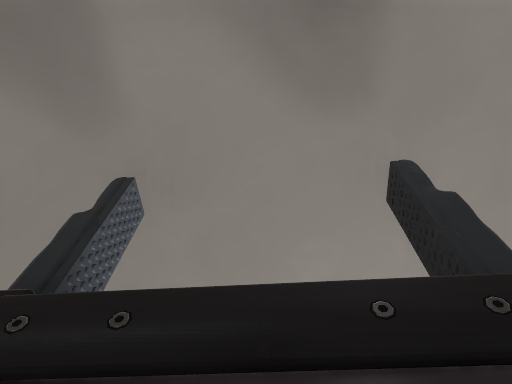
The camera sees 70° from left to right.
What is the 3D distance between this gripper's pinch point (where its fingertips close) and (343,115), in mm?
57

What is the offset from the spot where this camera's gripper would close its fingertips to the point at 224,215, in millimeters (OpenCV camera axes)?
(-20, 15, 43)

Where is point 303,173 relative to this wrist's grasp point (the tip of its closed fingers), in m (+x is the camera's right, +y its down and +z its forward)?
(0.023, -0.008, 0.030)

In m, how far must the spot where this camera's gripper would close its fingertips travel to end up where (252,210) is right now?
0.043

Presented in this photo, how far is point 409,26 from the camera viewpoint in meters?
0.163

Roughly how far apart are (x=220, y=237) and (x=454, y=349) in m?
0.162

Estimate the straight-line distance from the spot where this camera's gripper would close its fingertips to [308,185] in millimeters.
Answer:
42

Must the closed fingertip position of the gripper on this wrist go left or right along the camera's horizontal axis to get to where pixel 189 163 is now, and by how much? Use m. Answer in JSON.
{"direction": "left", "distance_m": 0.038}

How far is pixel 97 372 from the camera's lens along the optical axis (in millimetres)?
63

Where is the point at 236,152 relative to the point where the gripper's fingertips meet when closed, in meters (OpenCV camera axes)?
(-0.013, -0.019, 0.027)

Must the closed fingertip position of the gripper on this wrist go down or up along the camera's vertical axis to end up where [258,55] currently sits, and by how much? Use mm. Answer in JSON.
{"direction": "up", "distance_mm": 62}

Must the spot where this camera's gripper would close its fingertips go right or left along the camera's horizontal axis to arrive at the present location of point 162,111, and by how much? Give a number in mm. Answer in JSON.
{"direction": "left", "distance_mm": 49}

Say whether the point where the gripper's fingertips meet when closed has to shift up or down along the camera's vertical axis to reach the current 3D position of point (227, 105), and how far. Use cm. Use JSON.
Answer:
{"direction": "up", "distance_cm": 4.1}

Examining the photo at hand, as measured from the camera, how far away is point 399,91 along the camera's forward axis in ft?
0.573

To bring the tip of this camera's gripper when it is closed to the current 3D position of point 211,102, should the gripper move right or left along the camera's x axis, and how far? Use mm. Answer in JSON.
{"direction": "left", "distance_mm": 24}

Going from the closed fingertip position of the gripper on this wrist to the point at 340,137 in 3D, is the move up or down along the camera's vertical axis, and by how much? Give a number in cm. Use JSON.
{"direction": "up", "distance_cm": 2.6}

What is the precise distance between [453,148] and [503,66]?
4.2cm

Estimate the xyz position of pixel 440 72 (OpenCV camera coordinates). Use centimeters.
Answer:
(8.6, -5.6, 17.1)

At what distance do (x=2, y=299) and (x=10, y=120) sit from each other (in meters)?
0.143

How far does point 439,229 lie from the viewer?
4.39 inches
